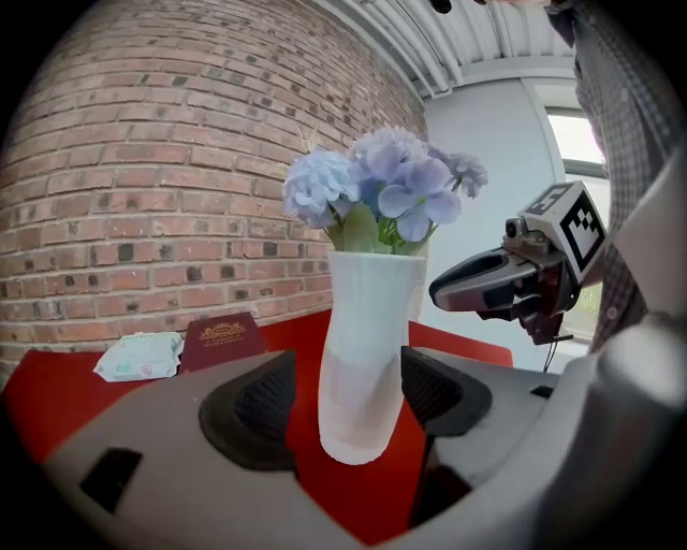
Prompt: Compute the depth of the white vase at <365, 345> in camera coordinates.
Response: 10.7 centimetres

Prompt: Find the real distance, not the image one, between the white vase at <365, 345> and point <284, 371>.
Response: 5.6 centimetres

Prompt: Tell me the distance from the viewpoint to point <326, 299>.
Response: 62.1 centimetres

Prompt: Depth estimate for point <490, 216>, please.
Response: 100.9 centimetres

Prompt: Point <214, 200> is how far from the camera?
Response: 31.4 centimetres

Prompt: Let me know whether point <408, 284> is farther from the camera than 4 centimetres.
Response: Yes

